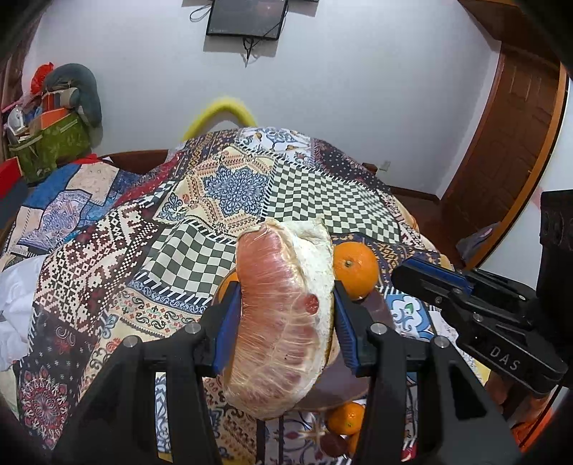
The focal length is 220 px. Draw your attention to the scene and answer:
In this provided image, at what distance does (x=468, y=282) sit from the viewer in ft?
0.394

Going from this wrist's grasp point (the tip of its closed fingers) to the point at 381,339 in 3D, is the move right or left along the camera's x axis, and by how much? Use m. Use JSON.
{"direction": "right", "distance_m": 0.035}

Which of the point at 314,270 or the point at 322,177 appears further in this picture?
the point at 322,177

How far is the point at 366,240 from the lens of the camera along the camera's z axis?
0.357 metres

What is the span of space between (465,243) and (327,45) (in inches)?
67.56

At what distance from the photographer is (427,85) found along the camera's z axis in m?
1.123

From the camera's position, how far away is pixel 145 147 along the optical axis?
3.807ft

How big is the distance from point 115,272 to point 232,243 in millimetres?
165

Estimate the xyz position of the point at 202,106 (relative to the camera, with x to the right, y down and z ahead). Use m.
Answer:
(-0.502, -0.741, 1.089)

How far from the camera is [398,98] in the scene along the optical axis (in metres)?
1.211

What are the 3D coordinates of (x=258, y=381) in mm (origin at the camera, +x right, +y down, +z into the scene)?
(-14, 76, 92)

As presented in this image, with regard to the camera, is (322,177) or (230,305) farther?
(322,177)

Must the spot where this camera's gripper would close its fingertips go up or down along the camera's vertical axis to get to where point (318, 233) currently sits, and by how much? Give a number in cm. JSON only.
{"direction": "up", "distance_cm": 3.3}

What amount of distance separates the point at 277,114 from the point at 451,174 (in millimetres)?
1780

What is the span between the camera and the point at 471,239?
126.2 centimetres

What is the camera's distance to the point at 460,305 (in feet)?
0.283

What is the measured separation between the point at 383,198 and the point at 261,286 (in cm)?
50.3

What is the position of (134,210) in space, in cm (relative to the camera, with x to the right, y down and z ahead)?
(-22.4, -3.0, 26.8)

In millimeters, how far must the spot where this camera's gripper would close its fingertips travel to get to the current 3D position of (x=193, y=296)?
134

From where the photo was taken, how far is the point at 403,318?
9.25 inches

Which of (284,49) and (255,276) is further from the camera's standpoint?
(284,49)

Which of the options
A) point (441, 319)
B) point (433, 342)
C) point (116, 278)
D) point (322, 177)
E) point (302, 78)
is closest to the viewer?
point (433, 342)

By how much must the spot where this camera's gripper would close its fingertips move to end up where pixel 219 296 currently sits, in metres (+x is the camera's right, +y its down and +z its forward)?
(-0.066, 0.029, 0.072)

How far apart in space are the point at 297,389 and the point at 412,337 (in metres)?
0.200

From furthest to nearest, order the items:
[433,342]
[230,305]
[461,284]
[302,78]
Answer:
1. [302,78]
2. [461,284]
3. [230,305]
4. [433,342]

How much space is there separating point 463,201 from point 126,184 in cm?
238.8

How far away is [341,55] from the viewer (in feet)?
3.225
